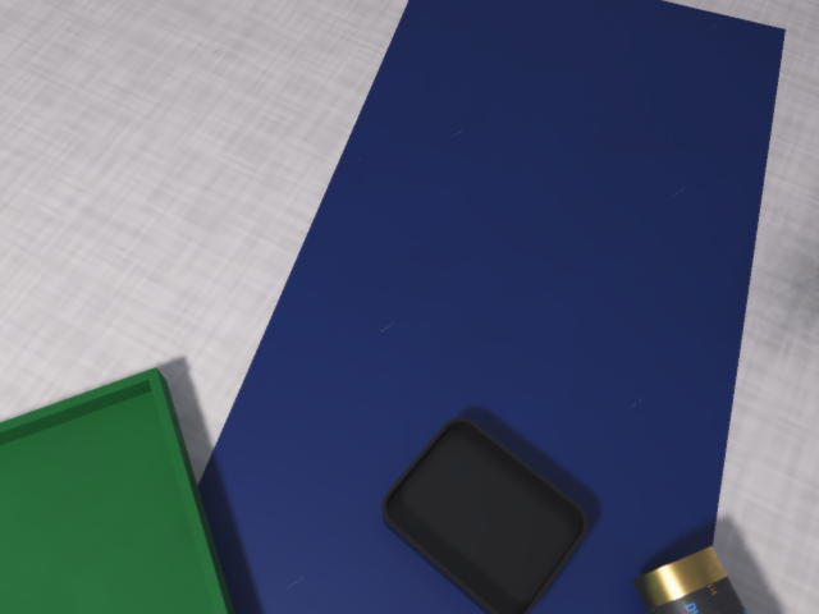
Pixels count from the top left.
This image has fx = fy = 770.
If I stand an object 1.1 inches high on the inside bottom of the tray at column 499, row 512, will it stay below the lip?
No
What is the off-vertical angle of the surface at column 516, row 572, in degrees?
90
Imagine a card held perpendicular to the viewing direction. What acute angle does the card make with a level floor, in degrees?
25
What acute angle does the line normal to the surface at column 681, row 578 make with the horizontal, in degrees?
73
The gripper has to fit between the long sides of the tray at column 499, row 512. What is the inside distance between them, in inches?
2.7
